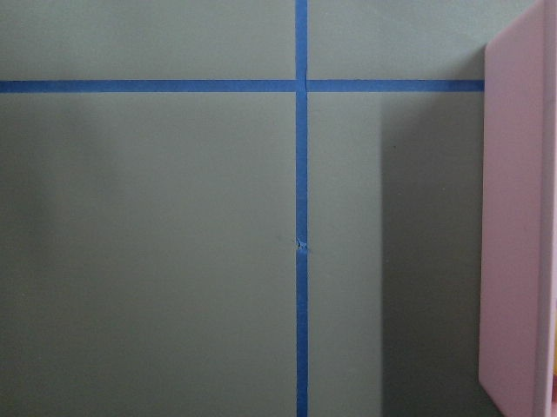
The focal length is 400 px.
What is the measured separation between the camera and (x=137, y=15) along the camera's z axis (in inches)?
12.92

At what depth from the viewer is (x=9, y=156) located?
1.102 ft

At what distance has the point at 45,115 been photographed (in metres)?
0.334

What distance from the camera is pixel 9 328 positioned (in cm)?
34.7

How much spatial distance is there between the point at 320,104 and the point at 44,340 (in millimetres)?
311

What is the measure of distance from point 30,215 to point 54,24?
0.519 feet

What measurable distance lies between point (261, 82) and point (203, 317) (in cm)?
20.5

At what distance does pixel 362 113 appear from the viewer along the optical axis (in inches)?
13.27

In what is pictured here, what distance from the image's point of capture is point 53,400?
1.157 feet

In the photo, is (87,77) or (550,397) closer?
(550,397)

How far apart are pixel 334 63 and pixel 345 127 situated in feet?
0.173

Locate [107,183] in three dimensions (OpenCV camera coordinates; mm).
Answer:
(-143, -23, 339)

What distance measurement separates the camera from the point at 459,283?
35.0 centimetres

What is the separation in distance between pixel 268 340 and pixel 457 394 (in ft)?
0.573

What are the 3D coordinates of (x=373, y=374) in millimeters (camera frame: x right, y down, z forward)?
(83, 144, 355)

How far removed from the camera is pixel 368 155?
1.115 ft

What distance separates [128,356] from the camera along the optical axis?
35.0cm

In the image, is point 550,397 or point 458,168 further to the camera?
point 458,168

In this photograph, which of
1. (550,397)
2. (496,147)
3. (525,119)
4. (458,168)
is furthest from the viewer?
(458,168)

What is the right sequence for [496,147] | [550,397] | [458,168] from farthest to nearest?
1. [458,168]
2. [496,147]
3. [550,397]

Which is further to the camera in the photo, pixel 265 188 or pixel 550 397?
pixel 265 188

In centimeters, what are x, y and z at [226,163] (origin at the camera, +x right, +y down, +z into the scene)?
(-4.4, -4.0, 33.9)

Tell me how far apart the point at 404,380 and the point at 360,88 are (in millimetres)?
255
